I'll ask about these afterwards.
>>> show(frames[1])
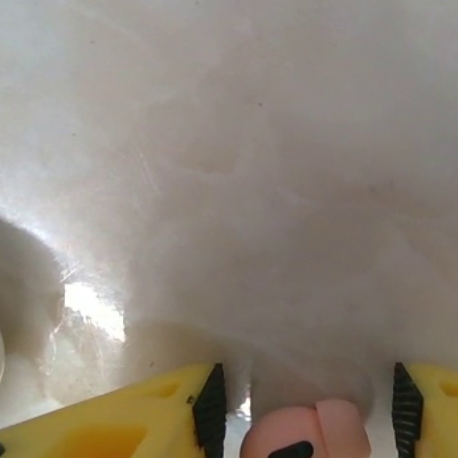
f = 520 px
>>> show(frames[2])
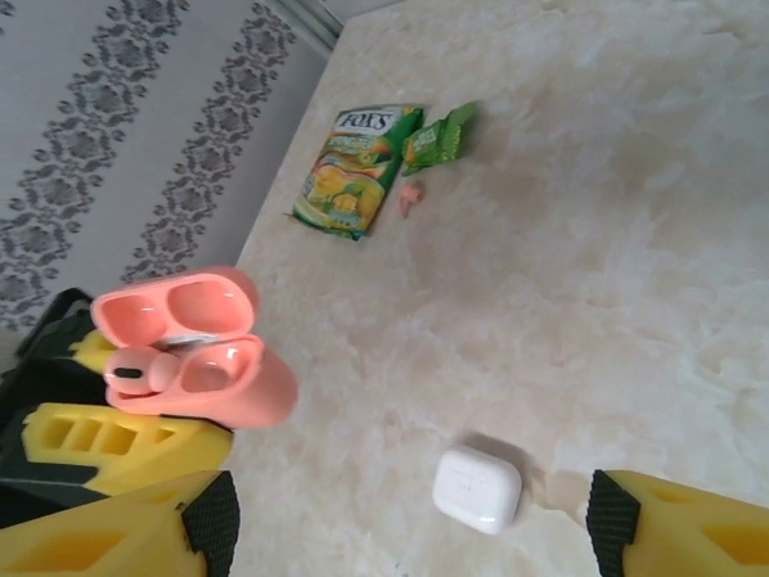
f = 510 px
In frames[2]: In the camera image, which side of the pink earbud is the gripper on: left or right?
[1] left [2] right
[2] right
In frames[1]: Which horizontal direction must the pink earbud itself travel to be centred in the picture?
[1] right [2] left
[2] left
